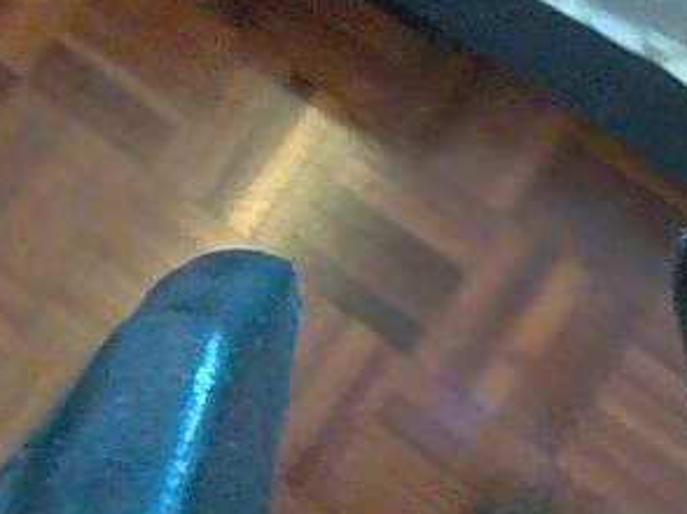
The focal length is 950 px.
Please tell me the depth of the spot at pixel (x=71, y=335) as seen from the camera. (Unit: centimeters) about 75.6 cm
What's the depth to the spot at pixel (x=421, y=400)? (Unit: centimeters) about 70.8 cm
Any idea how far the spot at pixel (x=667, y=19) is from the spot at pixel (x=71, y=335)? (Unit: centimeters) about 51.9 cm
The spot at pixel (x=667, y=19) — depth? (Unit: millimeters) about 419 mm
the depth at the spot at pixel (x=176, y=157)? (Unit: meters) about 0.742 m
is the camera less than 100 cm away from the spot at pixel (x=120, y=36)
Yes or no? yes
